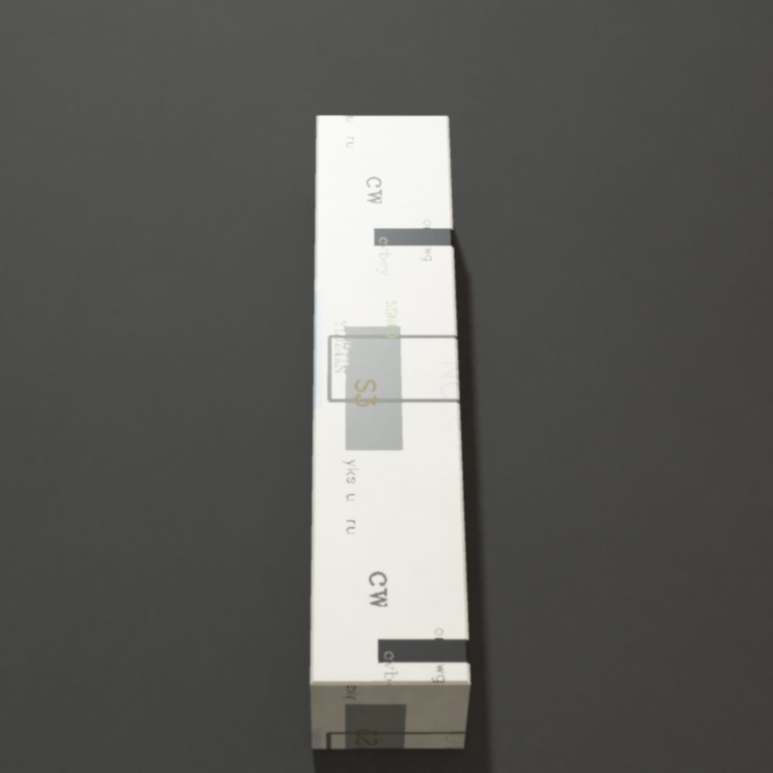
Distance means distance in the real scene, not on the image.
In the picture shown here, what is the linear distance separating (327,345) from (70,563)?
0.096 metres

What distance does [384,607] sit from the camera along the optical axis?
547mm

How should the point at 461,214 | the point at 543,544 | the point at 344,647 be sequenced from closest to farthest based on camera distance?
the point at 344,647 → the point at 543,544 → the point at 461,214

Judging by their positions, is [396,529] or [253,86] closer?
[396,529]

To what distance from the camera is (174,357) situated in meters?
0.641

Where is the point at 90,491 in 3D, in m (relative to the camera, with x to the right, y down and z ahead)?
(-0.087, 0.031, 0.612)

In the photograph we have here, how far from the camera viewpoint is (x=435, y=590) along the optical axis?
1.807 feet

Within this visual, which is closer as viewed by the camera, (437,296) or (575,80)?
(437,296)

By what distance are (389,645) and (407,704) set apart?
0.055 feet

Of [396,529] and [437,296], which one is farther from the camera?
[437,296]

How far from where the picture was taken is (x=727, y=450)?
2.048 feet

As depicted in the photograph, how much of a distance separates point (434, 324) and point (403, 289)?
1.5 centimetres

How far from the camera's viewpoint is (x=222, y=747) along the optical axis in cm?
56.5

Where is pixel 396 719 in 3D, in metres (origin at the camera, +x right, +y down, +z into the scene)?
(0.003, 0.087, 0.551)

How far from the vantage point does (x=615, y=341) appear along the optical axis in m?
0.647

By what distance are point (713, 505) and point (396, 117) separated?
0.154 m

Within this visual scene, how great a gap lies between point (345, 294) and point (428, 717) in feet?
0.424

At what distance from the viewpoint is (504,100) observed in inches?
27.75

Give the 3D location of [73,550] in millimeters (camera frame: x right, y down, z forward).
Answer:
(-89, 47, 600)

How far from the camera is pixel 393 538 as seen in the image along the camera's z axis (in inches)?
22.03

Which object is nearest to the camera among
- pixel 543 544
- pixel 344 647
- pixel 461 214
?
pixel 344 647

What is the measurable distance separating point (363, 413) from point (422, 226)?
0.230ft

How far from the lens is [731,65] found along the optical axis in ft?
2.350
